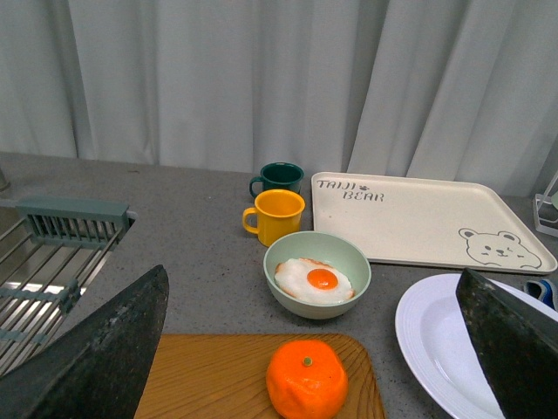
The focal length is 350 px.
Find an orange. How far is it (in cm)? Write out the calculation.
Pixel: (307, 379)
Endpoints: (266, 378), (347, 378)
Size in the image = 347 - 266 = 81 px
Actual size ≈ 7.2 cm
Depth = focal length × actual size / size in the image = 350 × 7.2 / 81 = 31.1 cm
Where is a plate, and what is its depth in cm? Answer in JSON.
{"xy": [437, 341], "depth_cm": 40.6}
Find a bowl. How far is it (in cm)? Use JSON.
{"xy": [316, 308], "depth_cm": 38.4}
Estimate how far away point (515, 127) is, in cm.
65.1
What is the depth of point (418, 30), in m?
0.577
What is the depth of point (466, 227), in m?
0.624
